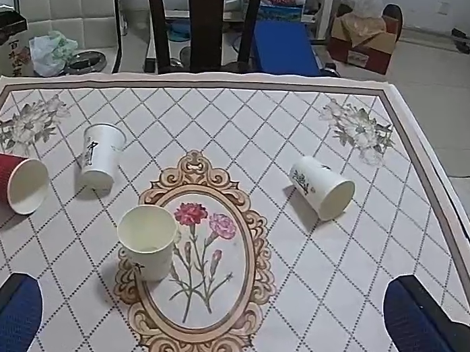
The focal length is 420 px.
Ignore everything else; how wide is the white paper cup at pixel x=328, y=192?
Just about 5.9 centimetres.
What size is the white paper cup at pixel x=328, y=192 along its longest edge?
I'd guess 10.2 centimetres.
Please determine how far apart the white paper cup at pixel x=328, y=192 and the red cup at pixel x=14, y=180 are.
Around 45.3 centimetres.
